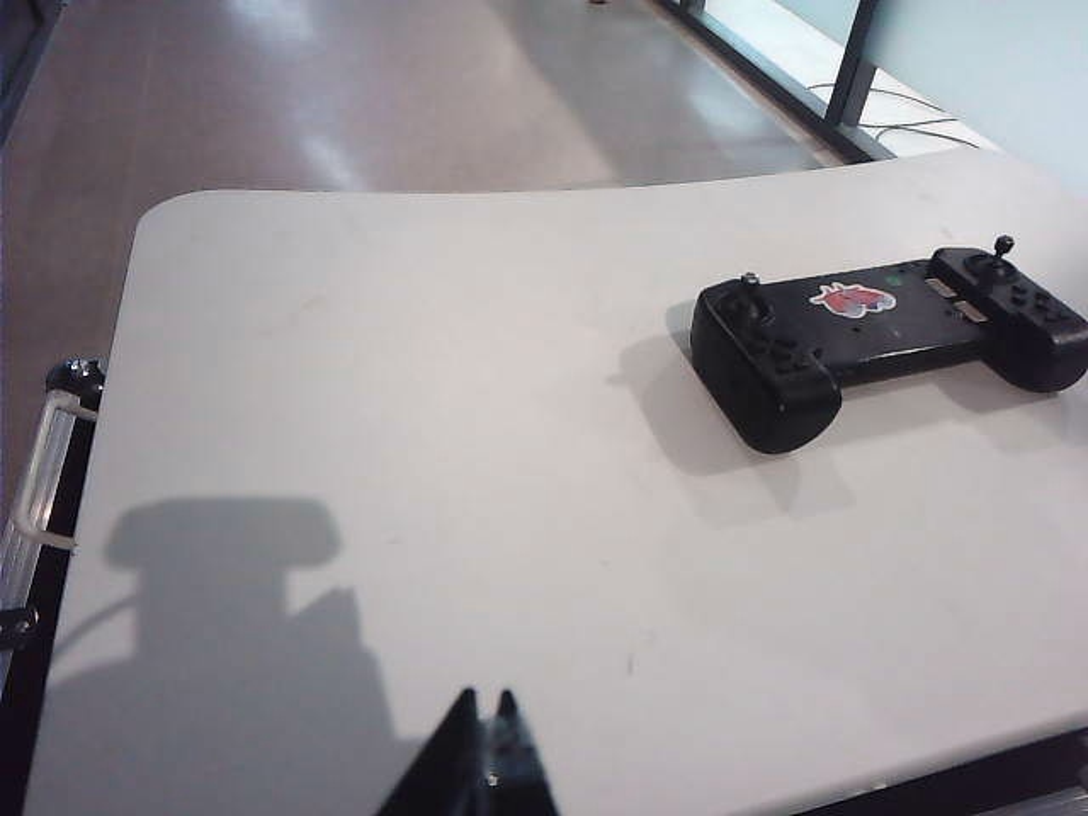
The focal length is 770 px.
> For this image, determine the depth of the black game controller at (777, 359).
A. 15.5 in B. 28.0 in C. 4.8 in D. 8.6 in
A
